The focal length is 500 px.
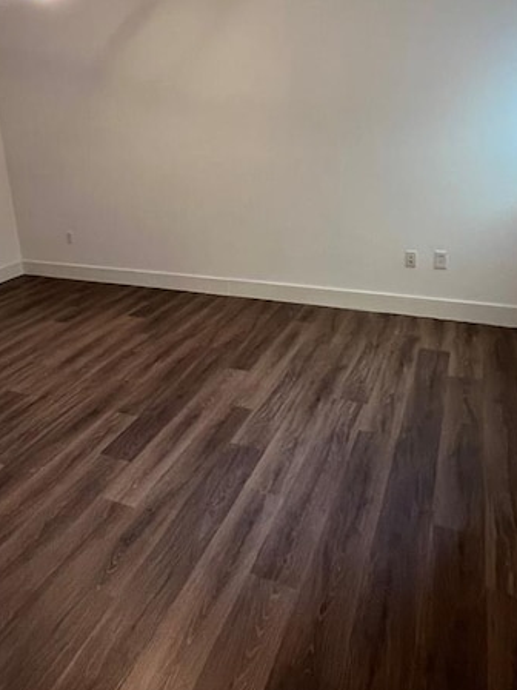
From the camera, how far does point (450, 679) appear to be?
59.6 inches

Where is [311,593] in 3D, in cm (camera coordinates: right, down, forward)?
(15, 74, 174)

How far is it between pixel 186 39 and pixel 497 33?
2049 mm

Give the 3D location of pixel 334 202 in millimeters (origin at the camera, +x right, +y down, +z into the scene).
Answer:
(534, -1051, 3521)

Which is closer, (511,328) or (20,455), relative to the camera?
(20,455)

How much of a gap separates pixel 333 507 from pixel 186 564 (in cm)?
59

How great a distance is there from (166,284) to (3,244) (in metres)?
1.74

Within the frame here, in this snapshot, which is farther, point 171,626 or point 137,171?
point 137,171

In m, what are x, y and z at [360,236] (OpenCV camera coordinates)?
(0.72, -0.81, 3.57)

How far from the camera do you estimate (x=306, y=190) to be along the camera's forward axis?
11.6 feet

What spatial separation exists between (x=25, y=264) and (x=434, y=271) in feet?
12.3

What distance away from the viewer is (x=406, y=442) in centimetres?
240

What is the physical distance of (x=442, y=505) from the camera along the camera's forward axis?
6.78ft

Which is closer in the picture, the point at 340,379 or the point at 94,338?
the point at 340,379

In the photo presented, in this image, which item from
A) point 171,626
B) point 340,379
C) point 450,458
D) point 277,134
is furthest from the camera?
point 277,134

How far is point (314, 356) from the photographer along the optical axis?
3.14 m

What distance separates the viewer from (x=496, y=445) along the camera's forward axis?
237cm

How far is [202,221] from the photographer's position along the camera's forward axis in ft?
13.0

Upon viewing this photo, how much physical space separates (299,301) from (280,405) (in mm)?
1439

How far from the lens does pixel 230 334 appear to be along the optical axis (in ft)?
11.3

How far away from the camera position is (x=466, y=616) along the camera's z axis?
167 cm

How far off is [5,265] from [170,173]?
6.55 ft

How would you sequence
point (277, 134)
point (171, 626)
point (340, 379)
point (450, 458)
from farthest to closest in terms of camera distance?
point (277, 134) > point (340, 379) > point (450, 458) > point (171, 626)
